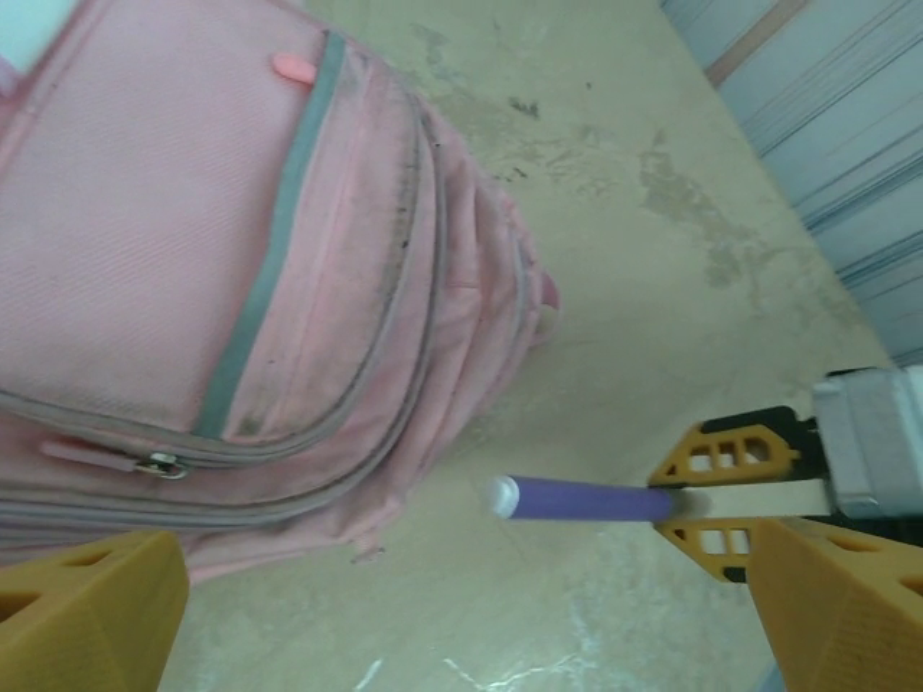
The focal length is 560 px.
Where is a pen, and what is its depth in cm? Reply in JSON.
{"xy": [586, 499], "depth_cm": 21.4}
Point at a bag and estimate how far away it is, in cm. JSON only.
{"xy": [217, 260], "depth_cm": 21.2}
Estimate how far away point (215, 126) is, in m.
0.232
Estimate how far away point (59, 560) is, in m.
0.080
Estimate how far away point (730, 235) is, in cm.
53.6
